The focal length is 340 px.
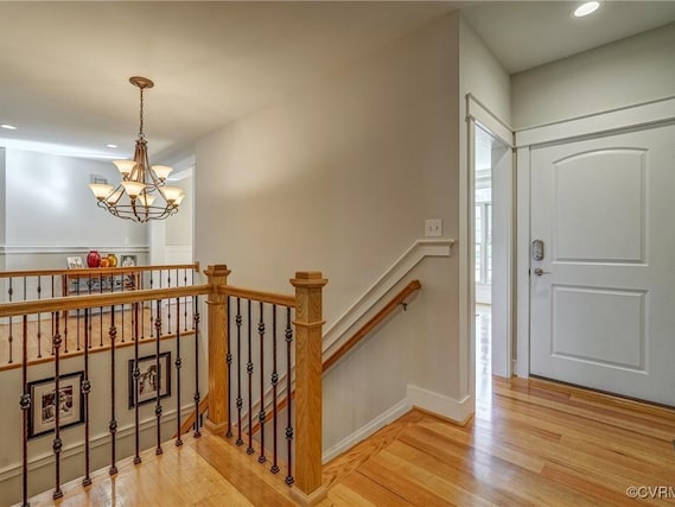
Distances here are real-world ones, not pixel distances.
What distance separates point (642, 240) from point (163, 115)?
14.8ft

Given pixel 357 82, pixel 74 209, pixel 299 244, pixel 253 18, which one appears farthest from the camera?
pixel 74 209

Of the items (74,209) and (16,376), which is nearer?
(16,376)

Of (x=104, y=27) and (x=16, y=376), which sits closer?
(x=104, y=27)

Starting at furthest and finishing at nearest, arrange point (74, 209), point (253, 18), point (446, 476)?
point (74, 209)
point (253, 18)
point (446, 476)

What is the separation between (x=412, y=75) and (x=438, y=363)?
1.95 m

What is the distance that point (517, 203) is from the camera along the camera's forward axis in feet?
9.85

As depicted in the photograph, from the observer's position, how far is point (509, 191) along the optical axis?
2988mm

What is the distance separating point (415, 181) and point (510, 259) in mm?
1238

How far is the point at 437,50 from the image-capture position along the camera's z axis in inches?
89.8

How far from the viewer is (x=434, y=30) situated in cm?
228

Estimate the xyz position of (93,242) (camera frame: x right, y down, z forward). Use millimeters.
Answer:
(-4239, -185, 5747)

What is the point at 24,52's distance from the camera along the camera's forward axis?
246 cm

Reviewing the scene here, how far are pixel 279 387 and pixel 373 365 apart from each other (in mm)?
1247

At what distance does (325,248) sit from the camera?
3.00 m

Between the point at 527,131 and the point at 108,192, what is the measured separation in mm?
3627

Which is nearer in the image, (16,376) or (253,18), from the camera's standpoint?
(253,18)

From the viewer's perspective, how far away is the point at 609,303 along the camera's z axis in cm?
261

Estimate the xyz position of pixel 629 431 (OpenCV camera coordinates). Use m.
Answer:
(1.74, 1.07, 2.14)

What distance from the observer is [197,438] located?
81.7 inches

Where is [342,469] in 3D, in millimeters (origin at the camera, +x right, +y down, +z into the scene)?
(21, 1109, 1766)

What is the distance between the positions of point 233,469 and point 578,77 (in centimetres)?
356

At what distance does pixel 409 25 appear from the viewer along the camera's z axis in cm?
233
